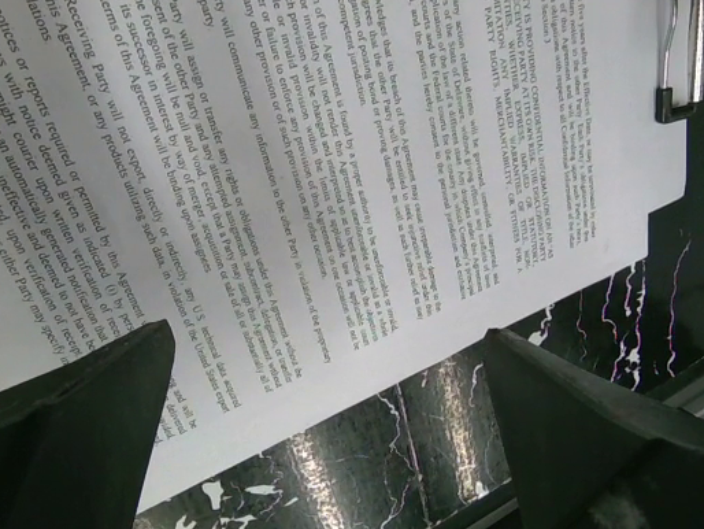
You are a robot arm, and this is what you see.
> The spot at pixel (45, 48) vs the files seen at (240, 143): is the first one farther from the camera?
no
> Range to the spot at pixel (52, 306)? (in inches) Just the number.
6.3
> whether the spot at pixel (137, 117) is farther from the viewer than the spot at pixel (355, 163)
no
